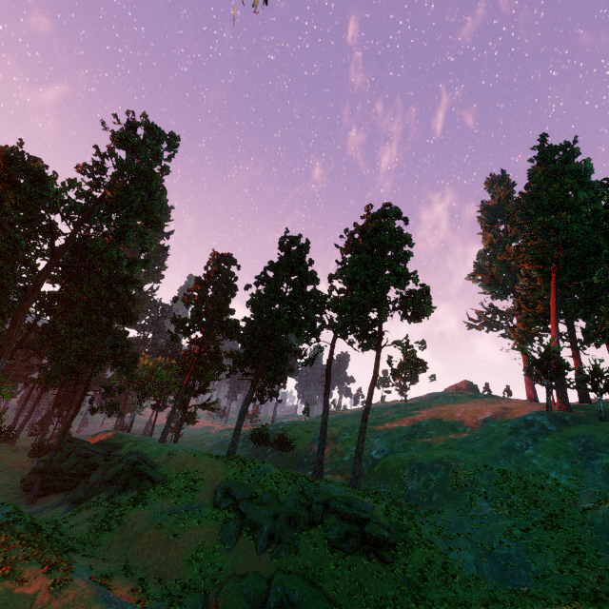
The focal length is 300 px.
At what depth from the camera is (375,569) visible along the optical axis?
2016cm

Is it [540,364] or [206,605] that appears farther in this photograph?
[540,364]

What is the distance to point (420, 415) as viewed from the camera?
50.1 metres

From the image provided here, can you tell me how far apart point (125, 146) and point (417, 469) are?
186 feet

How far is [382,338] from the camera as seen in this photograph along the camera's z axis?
37.8 meters

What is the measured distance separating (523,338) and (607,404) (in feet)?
68.8

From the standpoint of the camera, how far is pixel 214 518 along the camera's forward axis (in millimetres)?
24188

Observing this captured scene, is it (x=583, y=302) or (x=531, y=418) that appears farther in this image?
(x=583, y=302)

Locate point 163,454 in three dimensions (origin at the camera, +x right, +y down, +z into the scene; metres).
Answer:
(-15.71, 16.66, 33.84)

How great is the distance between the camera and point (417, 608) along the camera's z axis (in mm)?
18312

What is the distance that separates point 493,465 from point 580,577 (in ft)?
41.0

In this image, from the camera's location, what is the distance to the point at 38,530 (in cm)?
1983

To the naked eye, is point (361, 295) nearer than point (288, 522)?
No

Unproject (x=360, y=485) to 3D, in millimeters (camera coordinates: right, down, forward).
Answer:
(5884, 19162, 32188)

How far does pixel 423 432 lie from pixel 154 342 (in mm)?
64161

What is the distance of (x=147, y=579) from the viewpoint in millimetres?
19547

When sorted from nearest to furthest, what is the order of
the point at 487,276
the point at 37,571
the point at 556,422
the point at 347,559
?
the point at 37,571 < the point at 347,559 < the point at 556,422 < the point at 487,276

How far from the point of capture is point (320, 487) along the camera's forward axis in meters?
25.0

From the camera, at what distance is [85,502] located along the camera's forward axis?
2845 centimetres

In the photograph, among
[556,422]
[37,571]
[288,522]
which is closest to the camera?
[37,571]

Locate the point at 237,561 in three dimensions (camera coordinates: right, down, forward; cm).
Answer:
(-474, 1820, 2153)

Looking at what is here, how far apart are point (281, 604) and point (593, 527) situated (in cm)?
2262

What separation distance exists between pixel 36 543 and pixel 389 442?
1417 inches
